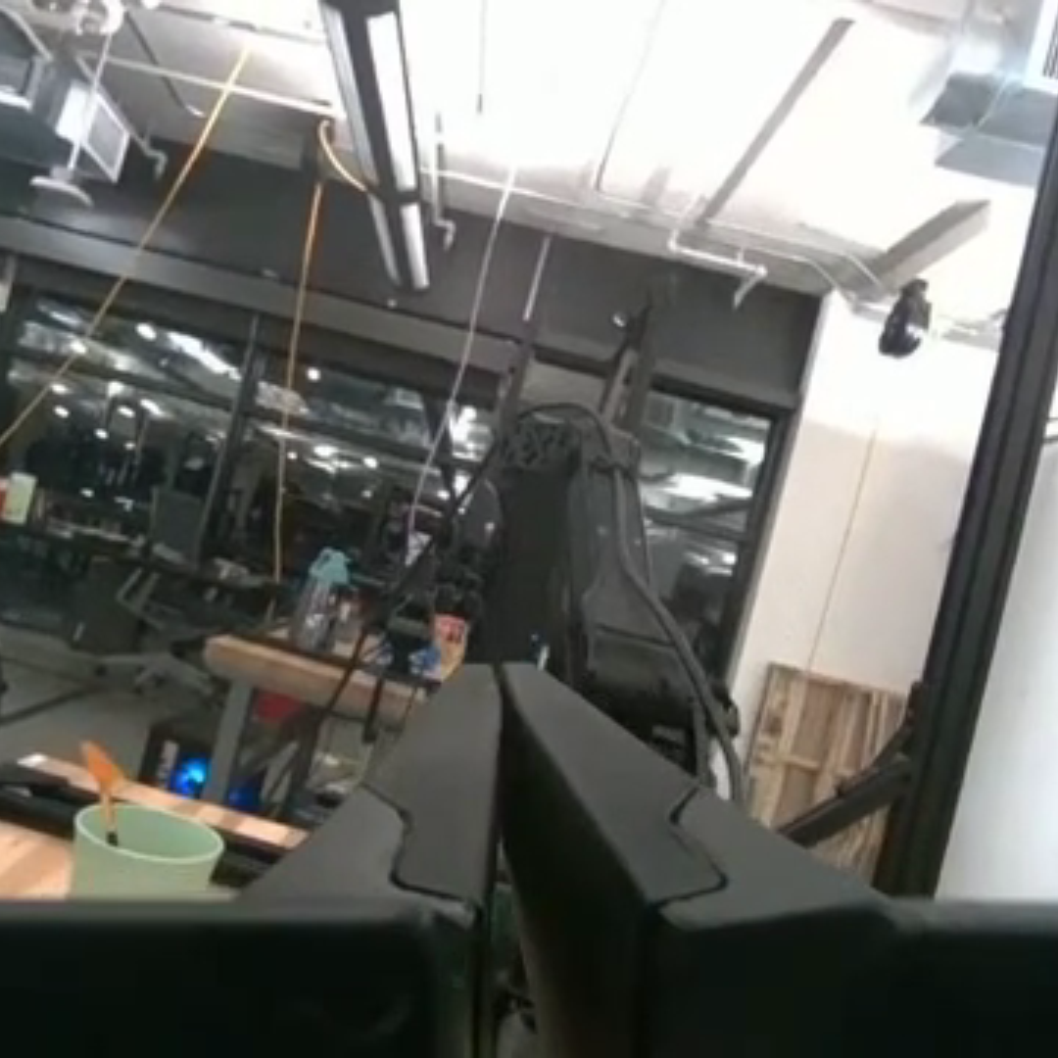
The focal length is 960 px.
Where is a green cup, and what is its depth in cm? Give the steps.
Position in the image: (160, 862)
Edge pixels: (74, 850), (221, 850)
Size in pixels = 221 − 74 = 147 px
Actual size ≈ 7.9 cm
Depth = focal length × actual size ÷ size in pixels = 960 × 7.9 ÷ 147 = 51.6 cm
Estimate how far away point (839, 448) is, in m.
4.591
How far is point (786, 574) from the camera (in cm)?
461.4
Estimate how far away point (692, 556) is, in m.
4.736
